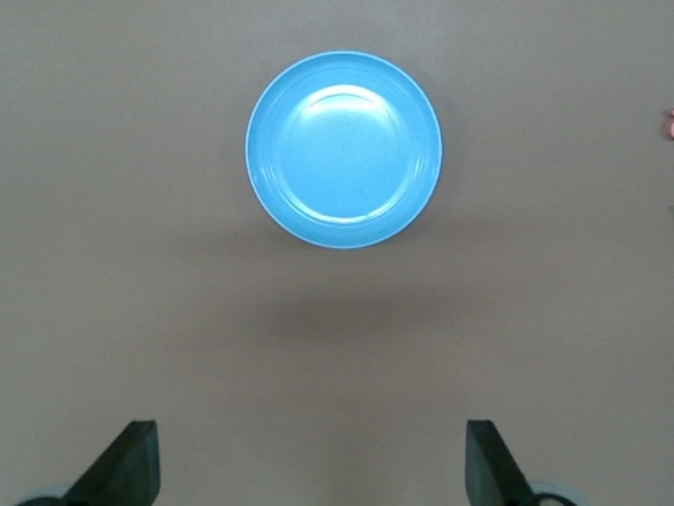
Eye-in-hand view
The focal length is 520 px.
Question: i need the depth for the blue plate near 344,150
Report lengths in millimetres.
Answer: 534 mm.

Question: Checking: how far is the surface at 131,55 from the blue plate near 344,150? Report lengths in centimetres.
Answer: 23.7 cm.

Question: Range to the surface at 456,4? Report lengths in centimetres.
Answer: 50.4 cm.

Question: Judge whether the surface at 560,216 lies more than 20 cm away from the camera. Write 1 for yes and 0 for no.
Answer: 1

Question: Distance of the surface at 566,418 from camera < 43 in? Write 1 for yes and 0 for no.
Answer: 1

